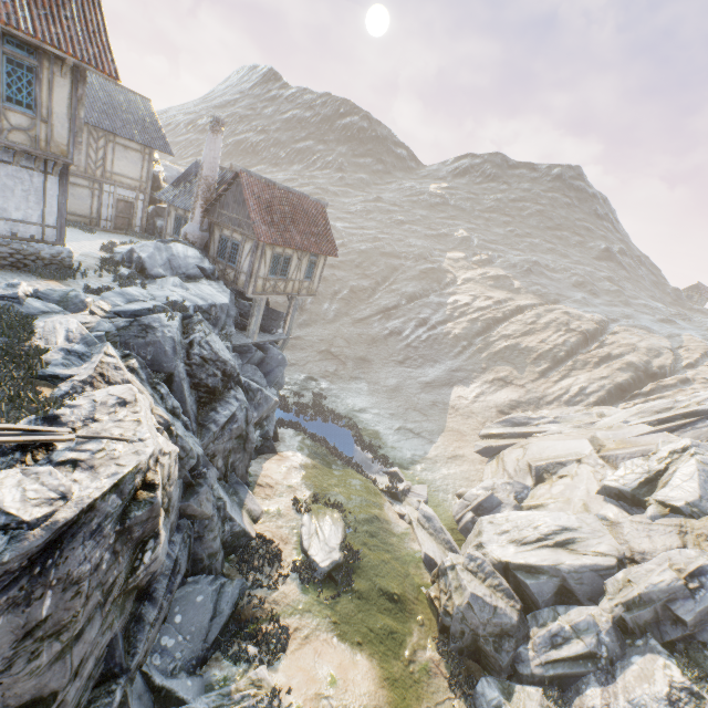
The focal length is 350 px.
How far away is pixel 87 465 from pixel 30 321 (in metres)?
5.60

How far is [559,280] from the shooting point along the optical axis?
2511 inches

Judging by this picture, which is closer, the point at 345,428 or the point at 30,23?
the point at 30,23

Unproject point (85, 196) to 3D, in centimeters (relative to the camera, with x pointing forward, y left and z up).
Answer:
(2159, 1636, 962)

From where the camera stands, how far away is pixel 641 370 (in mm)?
36781

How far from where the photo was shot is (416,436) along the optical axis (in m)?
29.6

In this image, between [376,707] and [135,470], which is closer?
[135,470]

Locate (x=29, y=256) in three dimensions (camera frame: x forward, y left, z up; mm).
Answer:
(12648, 11601, 3498)

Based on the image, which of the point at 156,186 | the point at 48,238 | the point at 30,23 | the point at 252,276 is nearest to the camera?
the point at 30,23

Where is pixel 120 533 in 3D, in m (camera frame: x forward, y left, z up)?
(5.68, 3.75, -2.88)

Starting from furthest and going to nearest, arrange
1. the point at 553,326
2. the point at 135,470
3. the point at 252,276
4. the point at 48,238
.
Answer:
the point at 553,326 > the point at 252,276 > the point at 48,238 > the point at 135,470

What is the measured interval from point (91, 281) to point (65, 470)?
11.3 metres

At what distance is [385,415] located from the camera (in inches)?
1250

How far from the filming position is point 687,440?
1844 centimetres

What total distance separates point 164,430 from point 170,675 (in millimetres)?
6447

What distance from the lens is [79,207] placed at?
2155 cm

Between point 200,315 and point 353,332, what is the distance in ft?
94.4

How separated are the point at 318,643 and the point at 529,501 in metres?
15.2

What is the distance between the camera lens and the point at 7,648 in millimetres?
4312

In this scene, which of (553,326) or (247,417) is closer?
(247,417)

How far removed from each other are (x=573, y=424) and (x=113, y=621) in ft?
105

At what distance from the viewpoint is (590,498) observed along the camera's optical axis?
762 inches

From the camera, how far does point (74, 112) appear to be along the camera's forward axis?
38.3ft
